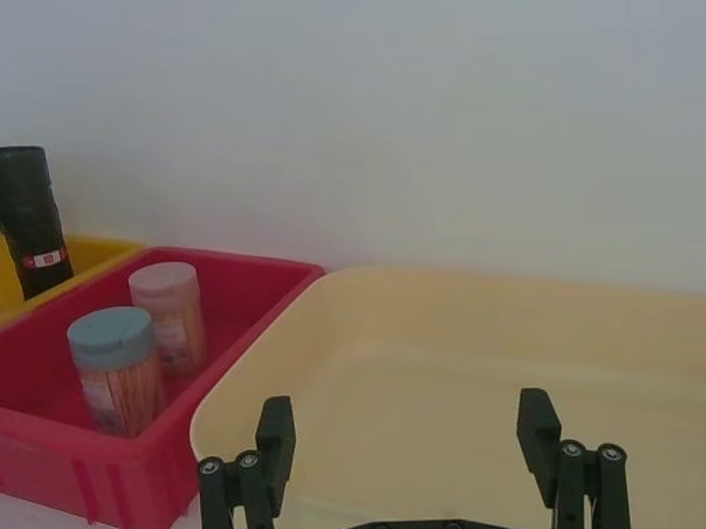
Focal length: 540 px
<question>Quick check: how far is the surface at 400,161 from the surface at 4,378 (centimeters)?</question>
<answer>32.0 centimeters</answer>
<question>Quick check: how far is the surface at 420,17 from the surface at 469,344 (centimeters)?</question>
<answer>24.8 centimeters</answer>
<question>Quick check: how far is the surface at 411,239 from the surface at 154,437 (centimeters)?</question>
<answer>25.1 centimeters</answer>
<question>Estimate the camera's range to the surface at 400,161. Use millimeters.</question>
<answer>420 millimeters</answer>
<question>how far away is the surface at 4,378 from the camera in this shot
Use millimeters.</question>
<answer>376 millimeters</answer>
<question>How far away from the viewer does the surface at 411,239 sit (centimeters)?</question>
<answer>44.2 centimeters</answer>
